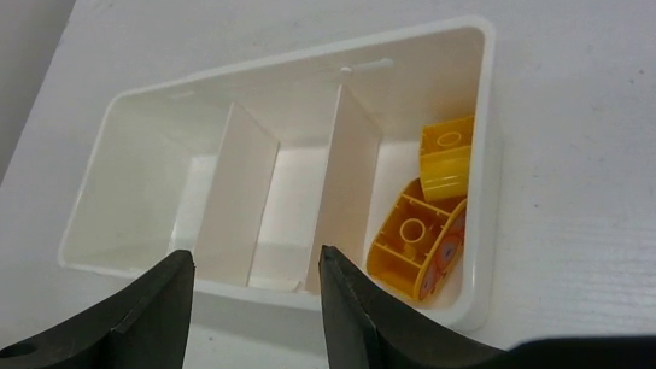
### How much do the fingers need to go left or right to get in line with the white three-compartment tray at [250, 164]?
Roughly 1.0 cm left.

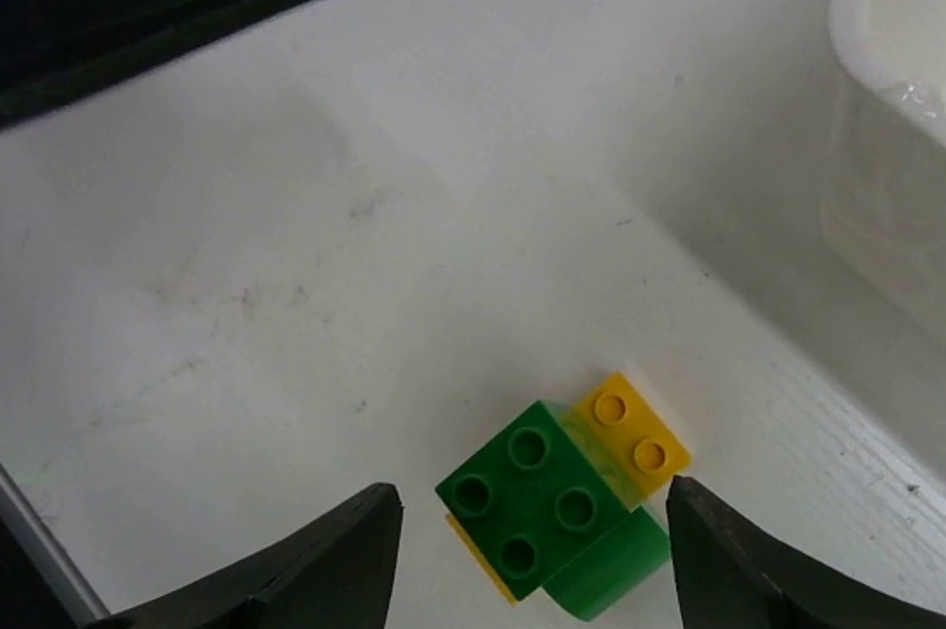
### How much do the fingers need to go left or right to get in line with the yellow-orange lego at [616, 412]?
Roughly 2.1 cm right.

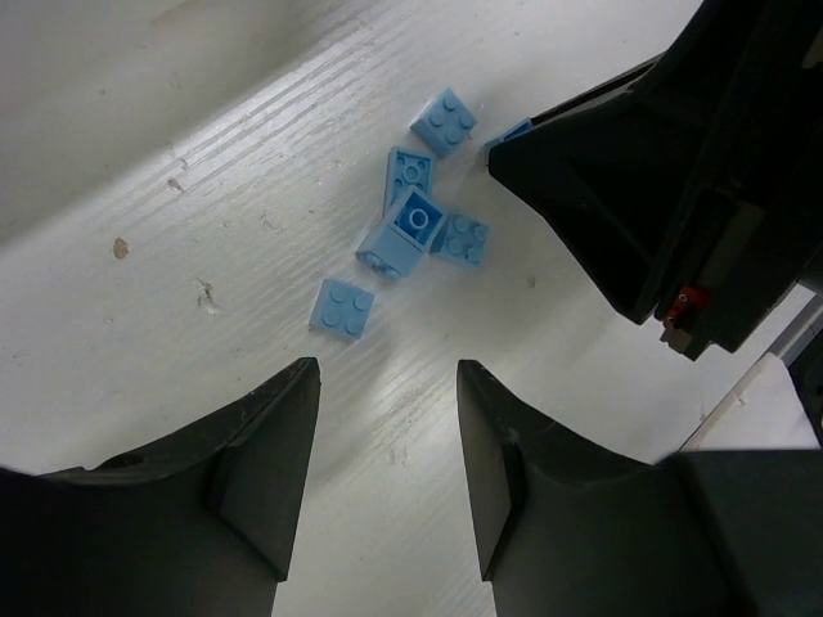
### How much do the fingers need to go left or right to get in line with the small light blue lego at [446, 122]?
Roughly 1.7 cm right.

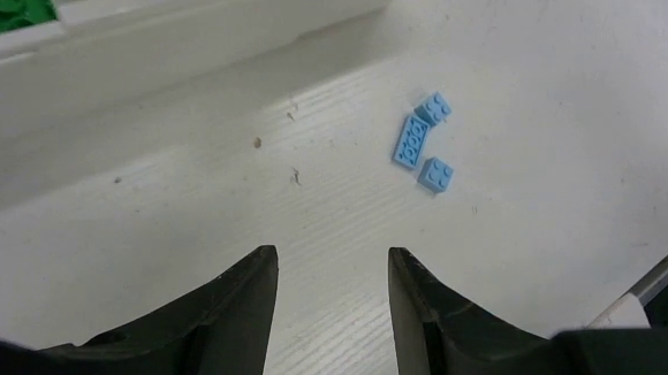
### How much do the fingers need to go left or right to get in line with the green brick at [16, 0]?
Roughly 14.0 cm left.

